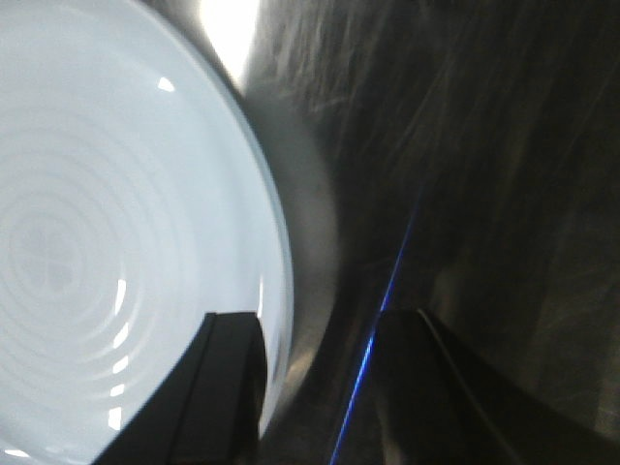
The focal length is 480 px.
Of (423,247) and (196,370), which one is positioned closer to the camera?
(196,370)

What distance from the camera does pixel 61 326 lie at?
17.1 centimetres

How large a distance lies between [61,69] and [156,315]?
0.088 metres

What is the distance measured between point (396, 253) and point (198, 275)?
63mm

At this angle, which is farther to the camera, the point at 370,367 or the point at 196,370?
the point at 370,367

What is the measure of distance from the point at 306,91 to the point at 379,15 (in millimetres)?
30

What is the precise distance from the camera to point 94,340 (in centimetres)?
16.8

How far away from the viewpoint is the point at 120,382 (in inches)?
6.59

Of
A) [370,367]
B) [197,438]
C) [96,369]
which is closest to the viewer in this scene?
[197,438]

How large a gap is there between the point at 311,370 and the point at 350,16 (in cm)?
10.9

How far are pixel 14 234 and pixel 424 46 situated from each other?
0.502 ft

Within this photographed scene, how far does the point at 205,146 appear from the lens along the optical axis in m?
0.148

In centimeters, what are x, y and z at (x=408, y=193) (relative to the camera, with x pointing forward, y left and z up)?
(14.0, -2.8, 0.7)

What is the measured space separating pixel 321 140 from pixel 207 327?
0.228 feet

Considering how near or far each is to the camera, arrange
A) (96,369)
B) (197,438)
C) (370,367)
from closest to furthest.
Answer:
1. (197,438)
2. (370,367)
3. (96,369)

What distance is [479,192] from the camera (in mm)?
133

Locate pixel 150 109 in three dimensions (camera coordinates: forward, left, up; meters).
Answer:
(0.152, 0.051, 0.034)

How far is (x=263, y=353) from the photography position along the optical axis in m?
0.105

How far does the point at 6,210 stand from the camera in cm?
17.1

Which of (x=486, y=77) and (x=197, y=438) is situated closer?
(x=197, y=438)

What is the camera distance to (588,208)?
126mm

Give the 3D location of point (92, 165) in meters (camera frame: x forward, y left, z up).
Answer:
(0.158, 0.072, 0.017)

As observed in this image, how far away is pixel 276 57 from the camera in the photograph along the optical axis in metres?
0.146
